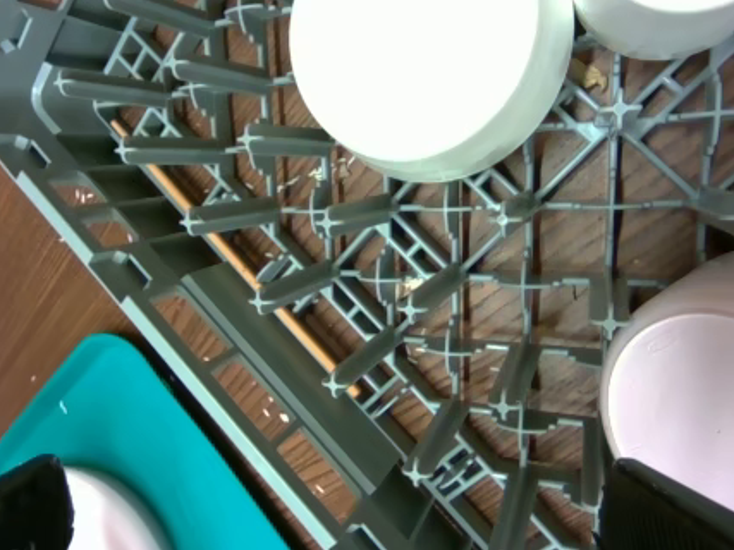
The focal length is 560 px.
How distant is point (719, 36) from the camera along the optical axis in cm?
20.9

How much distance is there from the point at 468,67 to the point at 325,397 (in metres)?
0.197

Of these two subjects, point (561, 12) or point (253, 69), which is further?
point (253, 69)

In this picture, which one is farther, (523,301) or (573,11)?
(523,301)

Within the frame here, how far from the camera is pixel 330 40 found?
8.66 inches

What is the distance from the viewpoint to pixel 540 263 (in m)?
0.298

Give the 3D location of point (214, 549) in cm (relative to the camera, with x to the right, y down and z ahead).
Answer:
(-12.1, 21.7, 42.9)

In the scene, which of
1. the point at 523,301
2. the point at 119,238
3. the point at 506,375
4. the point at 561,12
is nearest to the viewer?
the point at 561,12

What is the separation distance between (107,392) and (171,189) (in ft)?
0.638

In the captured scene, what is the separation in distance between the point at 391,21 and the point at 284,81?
125mm

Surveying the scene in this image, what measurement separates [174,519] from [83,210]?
27.4 cm

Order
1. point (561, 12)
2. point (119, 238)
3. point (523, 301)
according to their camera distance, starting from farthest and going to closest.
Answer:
1. point (119, 238)
2. point (523, 301)
3. point (561, 12)

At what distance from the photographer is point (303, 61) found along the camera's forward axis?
227mm

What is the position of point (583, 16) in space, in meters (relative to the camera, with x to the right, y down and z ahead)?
(0.079, -0.095, 0.210)

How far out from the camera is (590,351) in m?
0.285

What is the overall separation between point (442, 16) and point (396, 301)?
0.159 metres

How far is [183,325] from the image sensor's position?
39.4 cm

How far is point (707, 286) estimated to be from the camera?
19.9 cm

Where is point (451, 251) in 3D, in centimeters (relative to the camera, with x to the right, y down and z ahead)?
(4.5, -1.3, 30.6)

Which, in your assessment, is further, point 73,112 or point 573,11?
point 73,112

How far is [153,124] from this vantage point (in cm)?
35.9

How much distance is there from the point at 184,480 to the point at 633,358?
34.8 centimetres

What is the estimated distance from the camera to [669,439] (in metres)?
0.207
